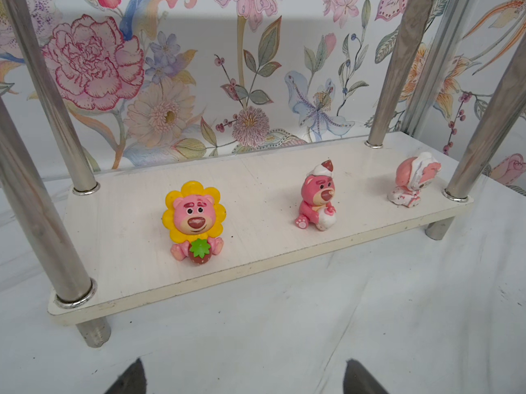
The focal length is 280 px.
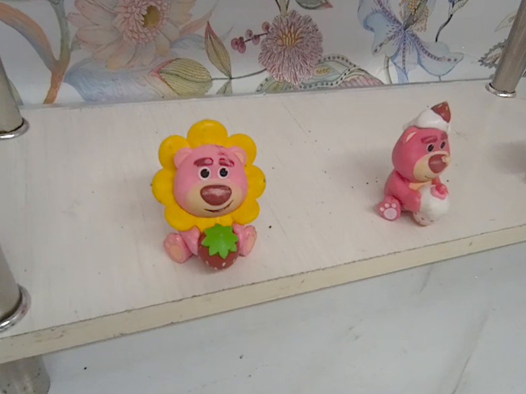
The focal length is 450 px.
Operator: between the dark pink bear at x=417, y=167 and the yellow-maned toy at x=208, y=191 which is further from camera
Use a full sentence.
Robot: Of the dark pink bear at x=417, y=167 and the yellow-maned toy at x=208, y=191, the one sitting further away is the dark pink bear.
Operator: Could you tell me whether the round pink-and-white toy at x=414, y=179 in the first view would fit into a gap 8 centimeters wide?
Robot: Yes
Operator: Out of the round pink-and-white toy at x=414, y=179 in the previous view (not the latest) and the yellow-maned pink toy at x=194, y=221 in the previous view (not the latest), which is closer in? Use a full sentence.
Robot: Of the round pink-and-white toy at x=414, y=179 in the previous view (not the latest) and the yellow-maned pink toy at x=194, y=221 in the previous view (not the latest), the lower depth value goes to the yellow-maned pink toy.
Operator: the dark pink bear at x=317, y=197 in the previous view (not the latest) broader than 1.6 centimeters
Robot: Yes
